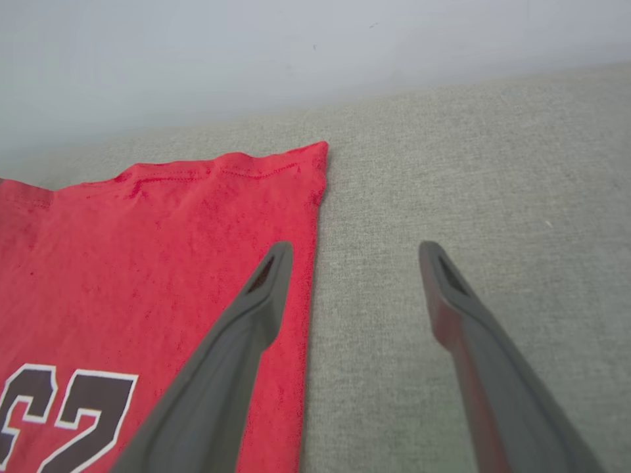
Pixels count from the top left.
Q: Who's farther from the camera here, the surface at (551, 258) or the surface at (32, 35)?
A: When the surface at (551, 258) and the surface at (32, 35) are compared by camera distance, the farther is the surface at (32, 35).
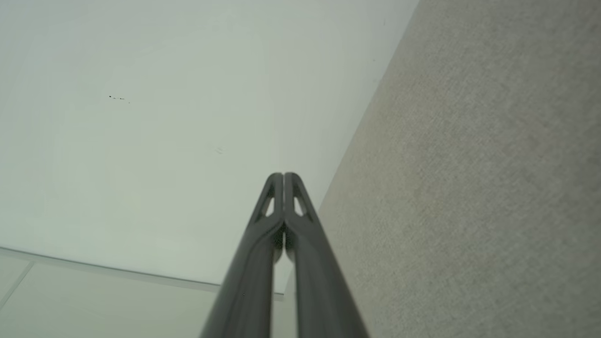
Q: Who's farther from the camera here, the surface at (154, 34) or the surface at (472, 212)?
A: When the surface at (154, 34) and the surface at (472, 212) are compared by camera distance, the farther is the surface at (154, 34).
